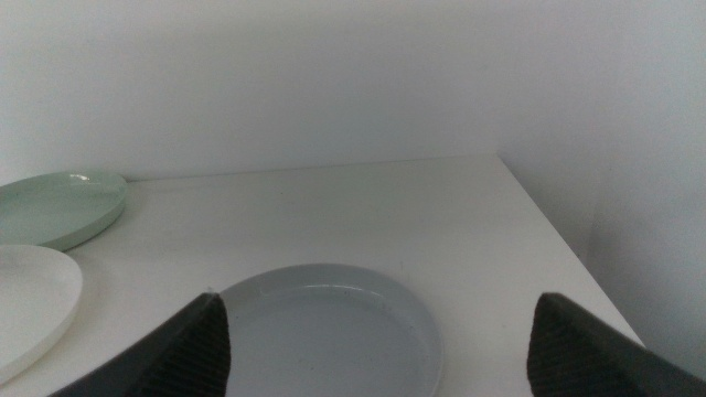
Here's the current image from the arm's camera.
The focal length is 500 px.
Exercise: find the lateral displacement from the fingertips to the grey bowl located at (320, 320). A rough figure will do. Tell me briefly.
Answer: 33mm to the left, roughly.
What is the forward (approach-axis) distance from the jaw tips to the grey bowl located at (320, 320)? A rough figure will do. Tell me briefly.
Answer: About 224mm along the axis.
